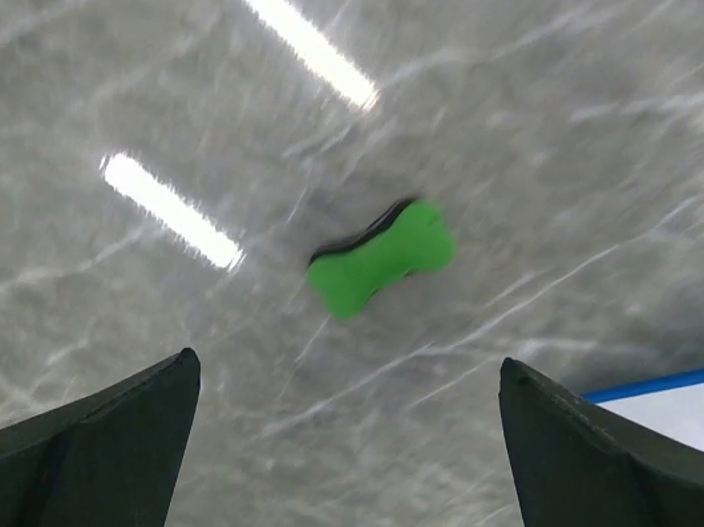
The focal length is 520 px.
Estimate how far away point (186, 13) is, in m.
0.239
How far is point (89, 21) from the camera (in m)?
0.236
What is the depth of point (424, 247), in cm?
26.5
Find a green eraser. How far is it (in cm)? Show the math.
Position in the image: (411, 239)
Opposite edges: (317, 290), (442, 222)
Apparent size = √((442 - 317)² + (290 - 222)²) = 142 px
Physical size ≈ 7.2 cm
Distance = focal length · physical size / apparent size = 520 · 7.2 / 142 = 26.4 cm
